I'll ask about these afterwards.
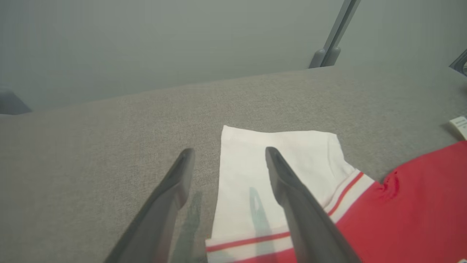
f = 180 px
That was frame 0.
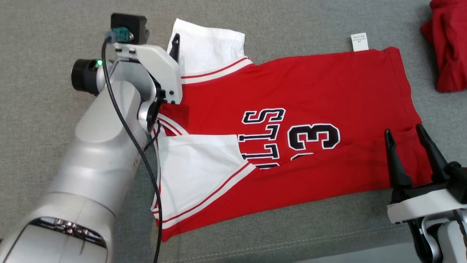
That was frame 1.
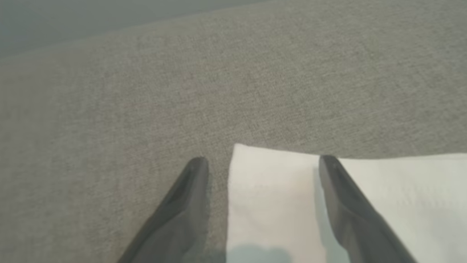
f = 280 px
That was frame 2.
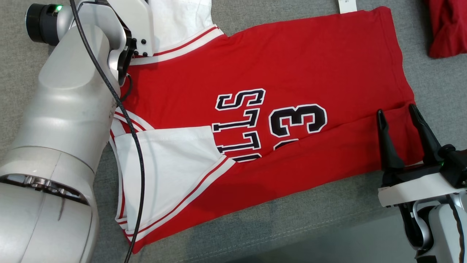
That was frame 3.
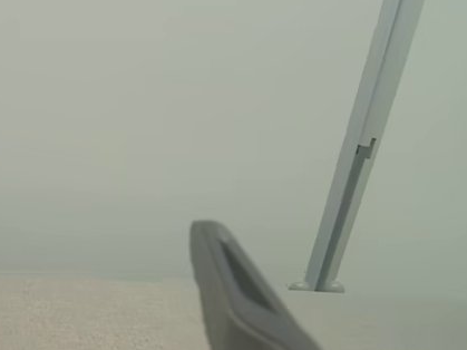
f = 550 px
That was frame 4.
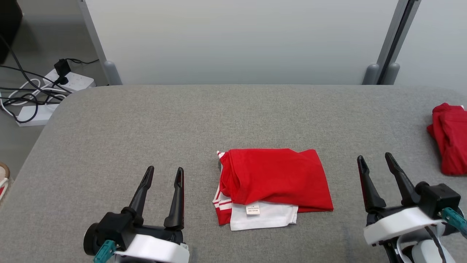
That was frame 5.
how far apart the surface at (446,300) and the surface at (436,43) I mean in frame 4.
About 43.9 cm apart.
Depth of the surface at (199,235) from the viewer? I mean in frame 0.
It's about 13.8 cm away.
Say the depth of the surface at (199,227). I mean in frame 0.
The depth is 14.2 cm.
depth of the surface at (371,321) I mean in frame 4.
Roughly 59.9 cm from the viewpoint.
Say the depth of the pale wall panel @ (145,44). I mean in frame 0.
Maybe 46.1 cm.
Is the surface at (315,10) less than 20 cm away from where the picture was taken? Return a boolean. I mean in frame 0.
False
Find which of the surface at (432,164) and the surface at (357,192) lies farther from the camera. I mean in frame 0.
The surface at (432,164).
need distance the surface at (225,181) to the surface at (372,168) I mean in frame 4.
The distance is about 26.0 cm.
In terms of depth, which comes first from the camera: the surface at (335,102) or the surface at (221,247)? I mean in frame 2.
Should be the surface at (221,247).
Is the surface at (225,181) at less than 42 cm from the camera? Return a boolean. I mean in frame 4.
False
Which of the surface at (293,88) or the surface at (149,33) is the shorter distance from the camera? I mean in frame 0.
The surface at (293,88) is closer.
